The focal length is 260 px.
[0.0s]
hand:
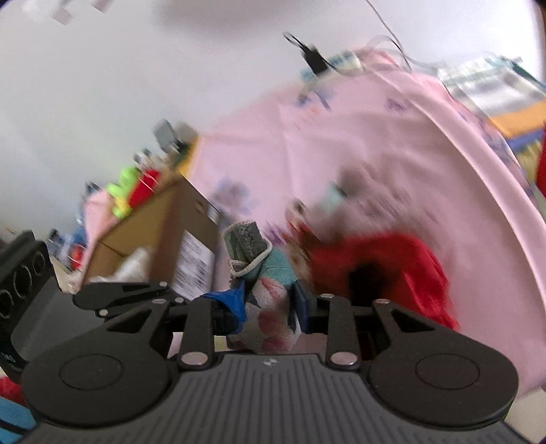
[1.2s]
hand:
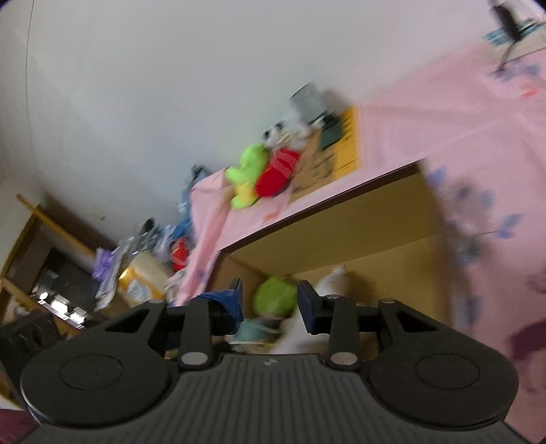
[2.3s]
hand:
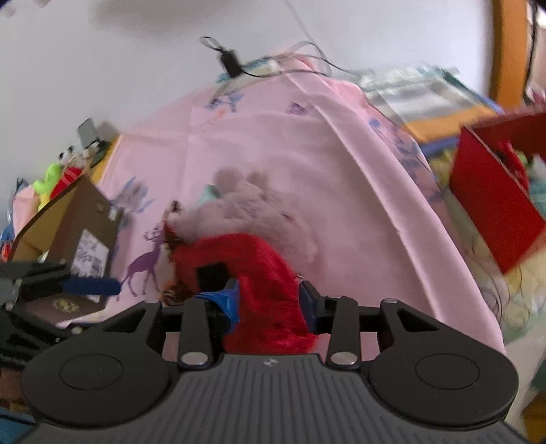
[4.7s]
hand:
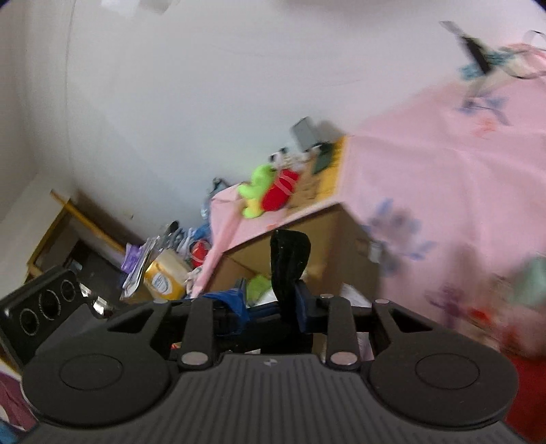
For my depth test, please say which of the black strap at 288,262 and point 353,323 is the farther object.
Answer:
Looks like the black strap at 288,262.
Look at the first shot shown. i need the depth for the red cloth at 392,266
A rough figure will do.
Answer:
About 177 mm from the camera.
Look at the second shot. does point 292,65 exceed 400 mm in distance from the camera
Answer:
yep
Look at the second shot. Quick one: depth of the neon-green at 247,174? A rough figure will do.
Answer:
Roughly 646 mm.
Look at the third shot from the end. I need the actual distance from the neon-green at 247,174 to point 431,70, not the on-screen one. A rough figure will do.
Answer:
Approximately 518 mm.
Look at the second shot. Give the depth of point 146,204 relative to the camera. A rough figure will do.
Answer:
1127 mm.
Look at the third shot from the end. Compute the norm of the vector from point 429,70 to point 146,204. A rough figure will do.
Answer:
Somewhere around 1221 mm.
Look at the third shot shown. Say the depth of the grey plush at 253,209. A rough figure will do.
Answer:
I'd say 232 mm.
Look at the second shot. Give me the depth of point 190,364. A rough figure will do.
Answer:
I'd say 57 mm.
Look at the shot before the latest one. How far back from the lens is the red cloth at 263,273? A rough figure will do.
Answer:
The camera is 173 mm from the red cloth at 263,273.
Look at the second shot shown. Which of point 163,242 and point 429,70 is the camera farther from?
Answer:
Point 163,242 is the more distant one.
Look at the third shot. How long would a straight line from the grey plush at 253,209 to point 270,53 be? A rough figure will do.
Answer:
Estimated: 584 mm.
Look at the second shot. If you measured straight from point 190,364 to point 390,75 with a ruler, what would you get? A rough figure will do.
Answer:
About 619 mm apart.
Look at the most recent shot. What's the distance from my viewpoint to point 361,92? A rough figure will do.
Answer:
The depth is 549 mm.
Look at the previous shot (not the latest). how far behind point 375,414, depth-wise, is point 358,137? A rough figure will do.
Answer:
Looks like 275 mm.
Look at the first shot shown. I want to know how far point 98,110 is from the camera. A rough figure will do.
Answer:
Looks like 652 mm.
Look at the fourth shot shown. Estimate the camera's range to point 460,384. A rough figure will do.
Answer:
The camera is 42 mm from point 460,384.
